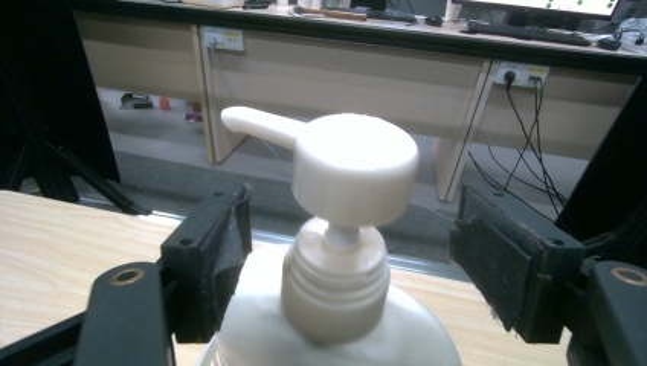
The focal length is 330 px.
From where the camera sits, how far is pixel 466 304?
351mm

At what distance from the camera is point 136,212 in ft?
4.371

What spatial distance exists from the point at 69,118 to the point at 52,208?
97.0cm

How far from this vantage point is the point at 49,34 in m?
1.008

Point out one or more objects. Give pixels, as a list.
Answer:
- white plastic pump bottle (341, 252)

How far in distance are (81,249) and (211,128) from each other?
133.5 centimetres

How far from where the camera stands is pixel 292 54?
1.377 meters

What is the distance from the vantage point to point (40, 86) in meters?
1.109

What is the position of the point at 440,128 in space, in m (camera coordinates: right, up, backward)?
(0.510, 0.237, -1.446)

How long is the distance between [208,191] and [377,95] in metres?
0.871

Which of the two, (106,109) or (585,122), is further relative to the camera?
(106,109)

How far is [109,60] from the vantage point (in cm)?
154.4

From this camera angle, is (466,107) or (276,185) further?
(276,185)

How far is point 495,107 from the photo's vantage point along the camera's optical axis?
1338 mm

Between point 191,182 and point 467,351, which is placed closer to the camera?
point 467,351

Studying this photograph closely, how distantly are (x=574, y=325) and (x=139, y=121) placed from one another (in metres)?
2.368

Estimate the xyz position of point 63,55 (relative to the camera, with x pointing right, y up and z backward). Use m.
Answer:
(-0.827, 0.406, -1.048)

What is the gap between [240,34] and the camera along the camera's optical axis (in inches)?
53.77
